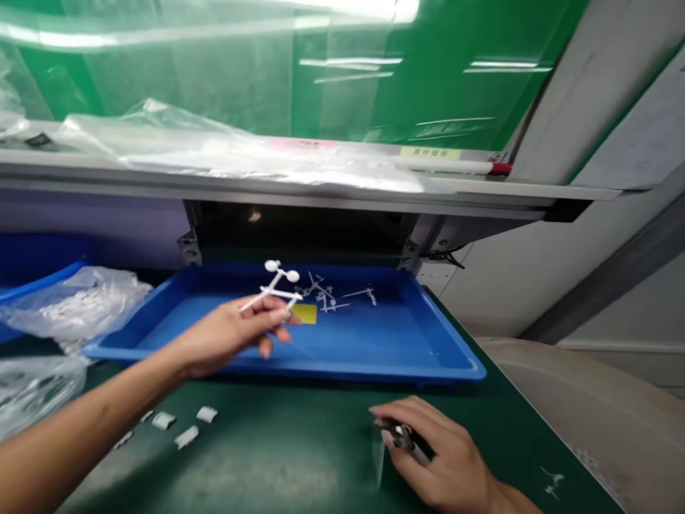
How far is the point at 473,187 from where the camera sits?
0.971 feet

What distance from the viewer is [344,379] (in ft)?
1.19

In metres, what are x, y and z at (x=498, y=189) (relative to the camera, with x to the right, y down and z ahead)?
(0.185, -0.109, 0.302)

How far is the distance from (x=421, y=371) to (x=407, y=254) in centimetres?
28.7

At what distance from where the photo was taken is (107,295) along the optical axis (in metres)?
0.29

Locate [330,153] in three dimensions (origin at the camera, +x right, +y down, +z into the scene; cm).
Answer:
(-2.1, -22.2, 36.6)

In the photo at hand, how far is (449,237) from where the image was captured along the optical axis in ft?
1.91

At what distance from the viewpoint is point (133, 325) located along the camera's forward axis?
13.11 inches

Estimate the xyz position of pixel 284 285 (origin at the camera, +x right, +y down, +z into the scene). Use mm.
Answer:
(-154, 99, 573)

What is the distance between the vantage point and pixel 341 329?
0.46 meters

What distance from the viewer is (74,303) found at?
324 millimetres

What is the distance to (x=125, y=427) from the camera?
17.2cm

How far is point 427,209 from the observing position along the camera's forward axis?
0.30m
